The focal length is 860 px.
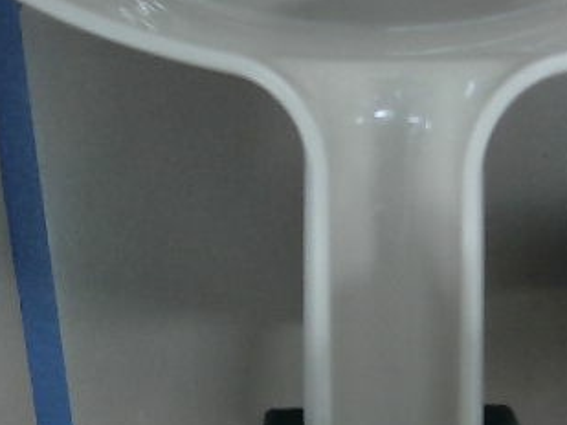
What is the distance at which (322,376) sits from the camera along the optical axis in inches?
5.99

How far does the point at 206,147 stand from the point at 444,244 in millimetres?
82

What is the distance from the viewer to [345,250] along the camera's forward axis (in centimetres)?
15.5

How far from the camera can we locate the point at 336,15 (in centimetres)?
20.5

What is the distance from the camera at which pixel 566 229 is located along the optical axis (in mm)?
215

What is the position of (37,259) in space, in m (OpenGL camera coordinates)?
(-0.063, -0.012, -0.224)

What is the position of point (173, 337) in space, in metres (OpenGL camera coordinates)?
(-0.029, -0.033, -0.226)

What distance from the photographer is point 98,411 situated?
0.757ft

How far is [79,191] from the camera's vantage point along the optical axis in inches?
8.68

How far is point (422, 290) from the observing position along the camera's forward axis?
0.155 m

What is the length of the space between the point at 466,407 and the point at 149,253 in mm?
102

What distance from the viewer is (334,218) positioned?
15.5cm

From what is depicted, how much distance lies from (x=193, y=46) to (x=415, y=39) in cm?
6.6

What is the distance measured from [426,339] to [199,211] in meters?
0.084

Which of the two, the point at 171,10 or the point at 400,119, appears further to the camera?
the point at 171,10

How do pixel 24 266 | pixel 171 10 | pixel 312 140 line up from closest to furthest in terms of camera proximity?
pixel 312 140, pixel 171 10, pixel 24 266

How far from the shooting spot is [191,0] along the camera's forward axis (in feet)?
0.674

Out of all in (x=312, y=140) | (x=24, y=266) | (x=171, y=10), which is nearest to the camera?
(x=312, y=140)

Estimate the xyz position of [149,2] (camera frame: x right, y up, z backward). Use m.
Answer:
(-0.030, 0.048, -0.199)

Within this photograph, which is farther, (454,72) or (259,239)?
(259,239)

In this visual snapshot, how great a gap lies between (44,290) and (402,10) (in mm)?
115

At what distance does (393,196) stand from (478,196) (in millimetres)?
15

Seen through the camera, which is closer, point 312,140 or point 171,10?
point 312,140
